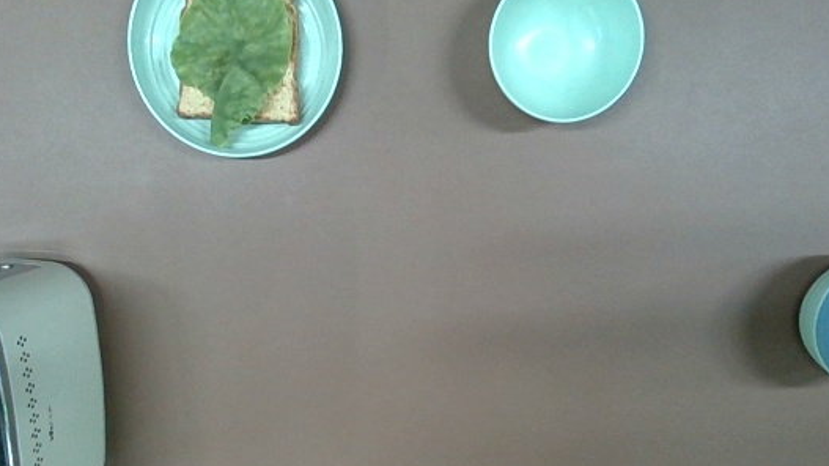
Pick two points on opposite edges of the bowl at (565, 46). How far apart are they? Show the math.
Real size ≈ 13.4 cm
Edge pixels: (490, 40), (644, 40)
Apparent size = 644 - 490 = 154 px
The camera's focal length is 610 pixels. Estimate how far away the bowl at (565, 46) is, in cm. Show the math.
Distance from the camera = focal length × real size / apparent size = 610 × 13.4 / 154 = 53.1 cm
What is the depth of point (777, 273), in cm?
61.6
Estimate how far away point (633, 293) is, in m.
0.622
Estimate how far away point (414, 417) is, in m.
0.651
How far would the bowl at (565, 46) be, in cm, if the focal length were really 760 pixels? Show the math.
Distance from the camera = focal length × real size / apparent size = 760 × 13.4 / 154 = 66.1 cm
